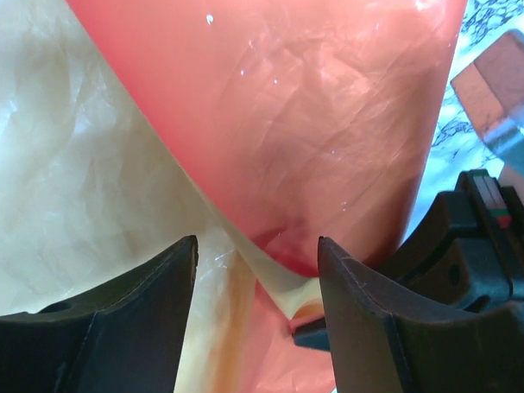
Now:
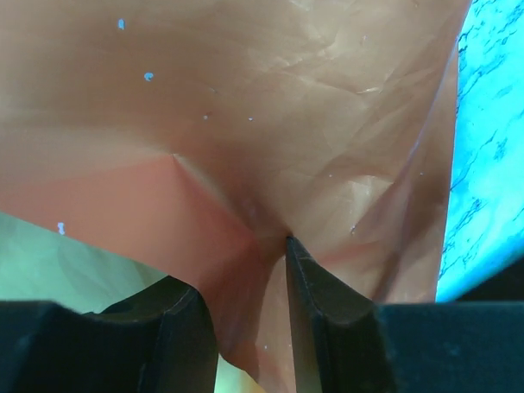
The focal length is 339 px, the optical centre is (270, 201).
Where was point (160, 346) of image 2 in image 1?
on the gripper
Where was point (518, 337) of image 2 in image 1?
on the gripper
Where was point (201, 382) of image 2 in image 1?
on the gripper
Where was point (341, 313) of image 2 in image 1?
on the gripper
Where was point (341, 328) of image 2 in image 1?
on the gripper
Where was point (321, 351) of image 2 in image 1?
on the gripper
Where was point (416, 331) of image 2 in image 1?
on the gripper
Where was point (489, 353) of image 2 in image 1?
on the gripper
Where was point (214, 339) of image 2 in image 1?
on the gripper
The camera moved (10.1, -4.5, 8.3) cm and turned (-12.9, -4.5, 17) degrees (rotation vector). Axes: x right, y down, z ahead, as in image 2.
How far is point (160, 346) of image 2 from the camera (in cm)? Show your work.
In image 1: it moves with the camera, so can't triangulate
Depth by eye ≈ 6.3 cm
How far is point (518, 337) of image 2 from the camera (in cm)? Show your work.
In image 1: it moves with the camera, so can't triangulate
Depth by eye ≈ 3.2 cm
